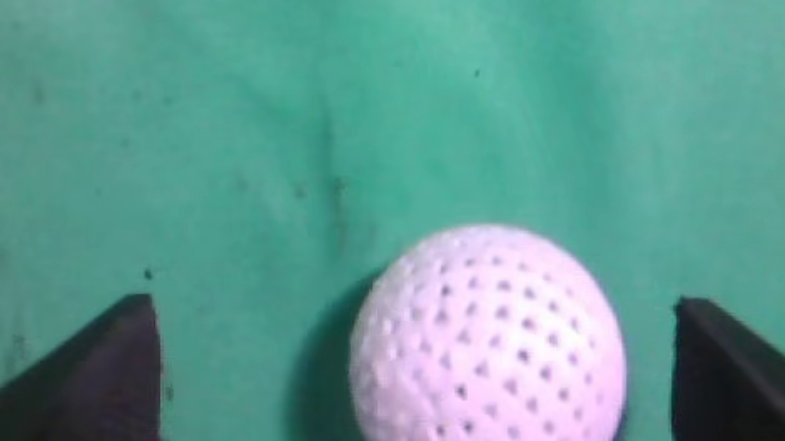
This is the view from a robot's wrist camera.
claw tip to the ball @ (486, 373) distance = 2.0 cm
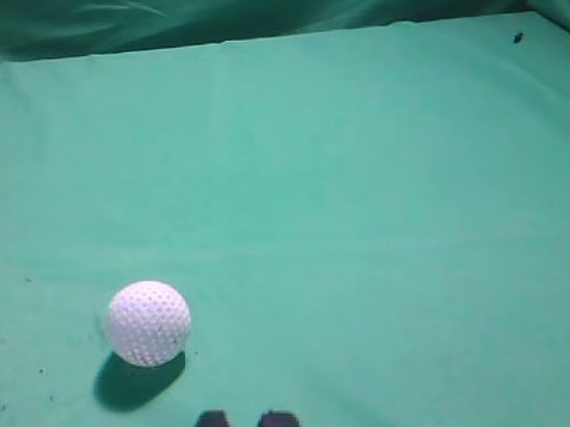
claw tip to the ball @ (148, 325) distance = 19.1 cm
